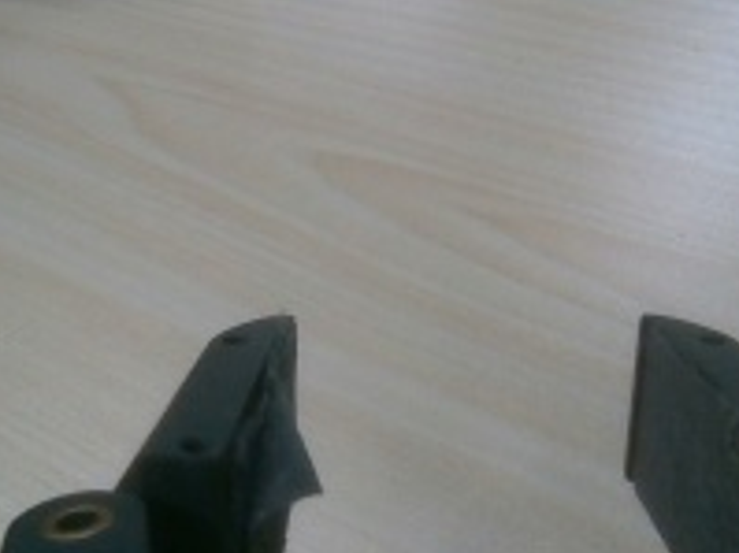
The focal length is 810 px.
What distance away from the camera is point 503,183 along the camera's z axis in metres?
0.204

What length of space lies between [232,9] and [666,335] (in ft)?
0.767

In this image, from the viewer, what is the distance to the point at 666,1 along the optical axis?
25.9 centimetres

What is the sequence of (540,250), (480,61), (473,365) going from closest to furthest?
(473,365) < (540,250) < (480,61)

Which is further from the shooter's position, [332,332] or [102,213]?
[102,213]

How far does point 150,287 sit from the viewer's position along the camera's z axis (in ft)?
0.630

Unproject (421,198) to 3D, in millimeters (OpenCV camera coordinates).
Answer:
(13, -19, 204)

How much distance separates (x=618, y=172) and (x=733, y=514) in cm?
14.0

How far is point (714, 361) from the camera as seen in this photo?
8.5cm

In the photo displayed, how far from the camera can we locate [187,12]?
288 mm

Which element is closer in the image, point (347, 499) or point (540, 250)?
point (347, 499)

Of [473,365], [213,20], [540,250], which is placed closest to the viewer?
[473,365]

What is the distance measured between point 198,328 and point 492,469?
0.241 ft

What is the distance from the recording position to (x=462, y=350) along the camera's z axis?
16.8 cm

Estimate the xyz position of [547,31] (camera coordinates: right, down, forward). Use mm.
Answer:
(56, -76, 254)

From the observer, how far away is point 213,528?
7.1cm

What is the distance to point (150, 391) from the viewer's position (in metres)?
0.169

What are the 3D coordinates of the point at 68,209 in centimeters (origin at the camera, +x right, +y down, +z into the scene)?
(-7.9, -1.7, 21.6)

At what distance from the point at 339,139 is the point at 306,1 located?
0.083 metres

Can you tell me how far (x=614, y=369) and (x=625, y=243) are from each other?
0.122 feet

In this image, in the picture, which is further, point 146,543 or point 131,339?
point 131,339

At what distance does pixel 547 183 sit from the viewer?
7.97 inches

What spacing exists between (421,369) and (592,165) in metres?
0.077
